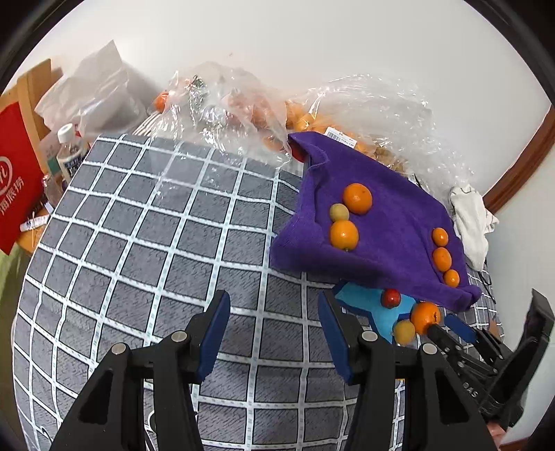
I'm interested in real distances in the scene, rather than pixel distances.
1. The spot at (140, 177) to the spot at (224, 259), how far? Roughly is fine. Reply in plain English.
The distance of the spot at (140, 177) from the spot at (224, 259) is about 14 cm.
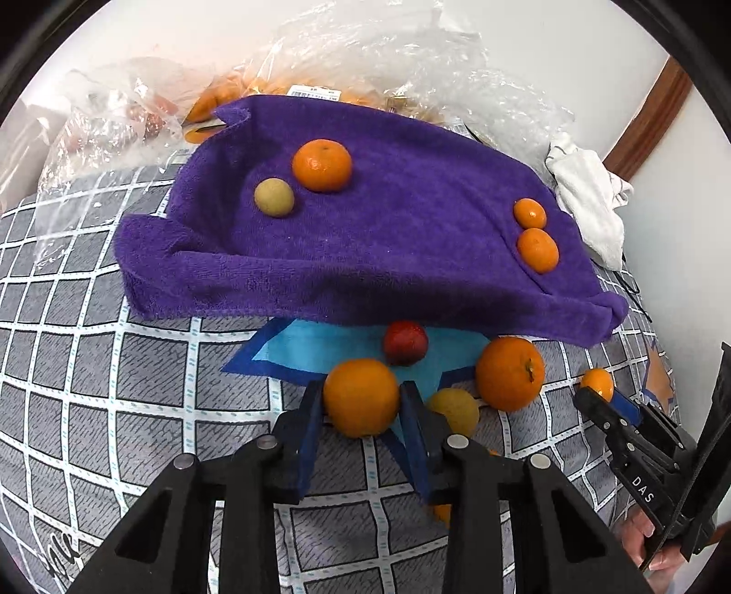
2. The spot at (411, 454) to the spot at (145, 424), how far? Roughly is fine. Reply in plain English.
The distance of the spot at (411, 454) from the spot at (145, 424) is about 12 cm.
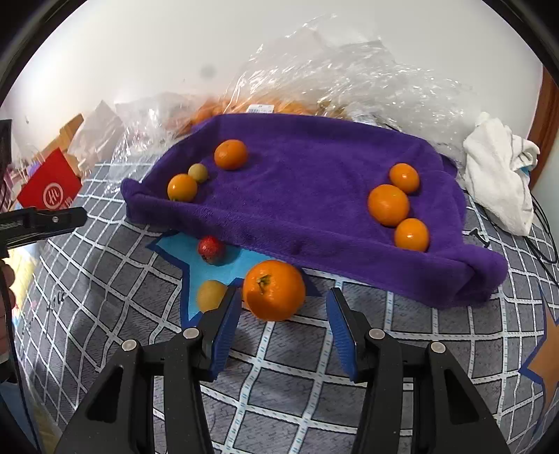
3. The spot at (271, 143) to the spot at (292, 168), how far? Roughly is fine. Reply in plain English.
The distance of the spot at (271, 143) from the spot at (292, 168) is about 7 cm.
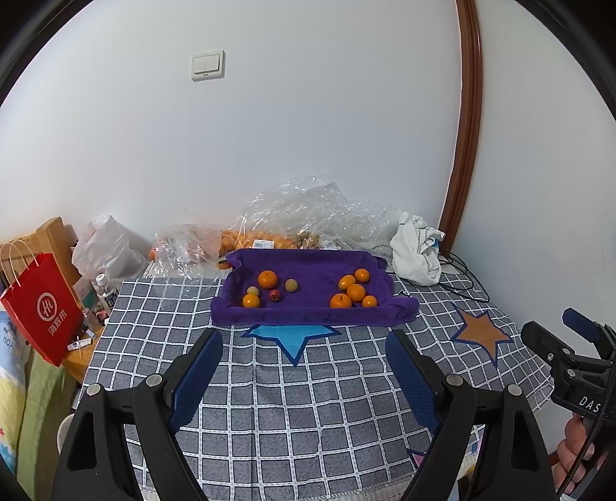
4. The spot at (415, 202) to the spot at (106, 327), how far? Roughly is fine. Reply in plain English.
The distance of the spot at (415, 202) from the spot at (106, 327) is about 94 cm.
